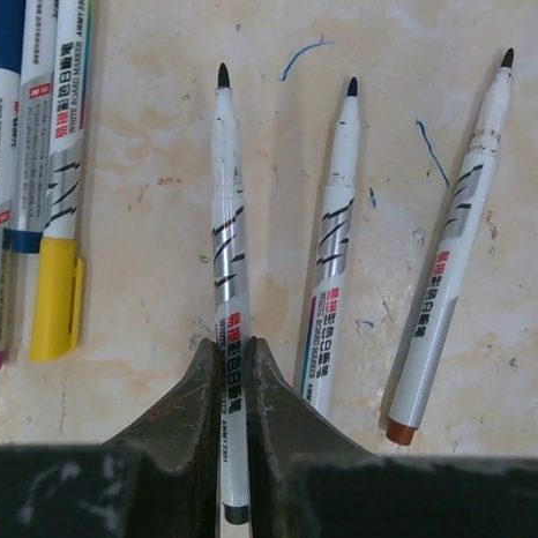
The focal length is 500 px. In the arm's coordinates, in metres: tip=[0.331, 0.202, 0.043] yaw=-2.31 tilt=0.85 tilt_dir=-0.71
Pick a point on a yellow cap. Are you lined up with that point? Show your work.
Yellow cap: pixel (62, 268)
Going straight down, the gripper lands at: (242, 337)
Error right in the image: about -0.059 m
Error up in the image: about 0.025 m
Image right, in the arm's axes = (cos(yaw), sin(yaw)) = (cos(-2.31), sin(-2.31)) = (-0.674, -0.739)
Image up, in the arm's axes = (-sin(yaw), cos(yaw)) = (0.739, -0.674)
Move = error right * image right + error up * image up = -0.059 * (-0.674, -0.739) + 0.025 * (0.739, -0.674) = (0.058, 0.027) m
Target = tip + move = (0.331, 0.202) + (0.058, 0.027) = (0.389, 0.229) m
Distance to move = sqrt(0.058^2 + 0.027^2) = 0.064 m
Lined up (within 0.02 m)? 0.064 >= 0.02, so no
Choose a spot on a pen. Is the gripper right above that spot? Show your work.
Pen: pixel (454, 253)
Going straight down, the gripper lands at: (242, 337)
Error right in the image: about 0.070 m
Error up in the image: about 0.030 m
Image right, in the arm's axes = (cos(yaw), sin(yaw)) = (cos(-2.31), sin(-2.31)) = (-0.674, -0.739)
Image up, in the arm's axes = (-sin(yaw), cos(yaw)) = (0.739, -0.674)
Move = error right * image right + error up * image up = 0.070 * (-0.674, -0.739) + 0.030 * (0.739, -0.674) = (-0.025, -0.072) m
Target = tip + move = (0.331, 0.202) + (-0.025, -0.072) = (0.306, 0.130) m
Distance to move = sqrt((-0.025)^2 + (-0.072)^2) = 0.076 m
Lined up (within 0.02 m)? 0.076 >= 0.02, so no
